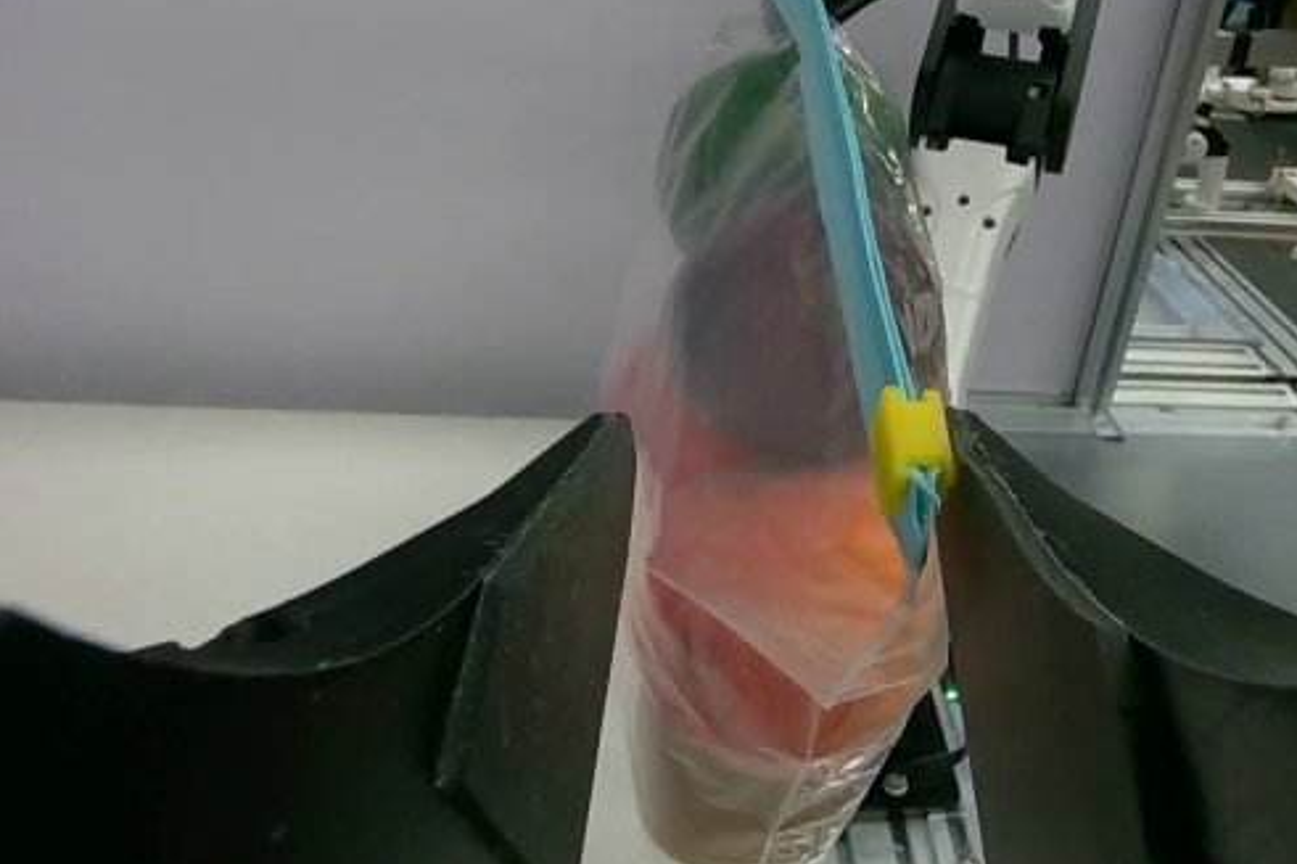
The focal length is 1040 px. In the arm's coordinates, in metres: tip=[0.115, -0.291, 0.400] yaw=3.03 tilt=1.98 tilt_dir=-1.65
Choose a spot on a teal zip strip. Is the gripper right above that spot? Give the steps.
Teal zip strip: pixel (867, 323)
Where the gripper would land: (762, 675)
Offset right in the picture: about 0.011 m
Offset up in the picture: about 0.005 m
Picture right, in the arm's axes = (cos(yaw), sin(yaw)) = (cos(3.03), sin(3.03)) = (-0.994, 0.111)
Picture up, in the arm's axes = (-sin(yaw), cos(yaw)) = (-0.111, -0.994)
Move = offset right * picture right + offset up * picture up = 0.011 * (-0.994, 0.111) + 0.005 * (-0.111, -0.994) = (-0.011, -0.004) m
Target = tip + move = (0.115, -0.291) + (-0.011, -0.004) = (0.104, -0.295) m
Length of the move = sqrt((-0.011)^2 + (-0.004)^2) = 0.012 m
Lined up (within 0.02 m)? 0.012 < 0.02, so yes
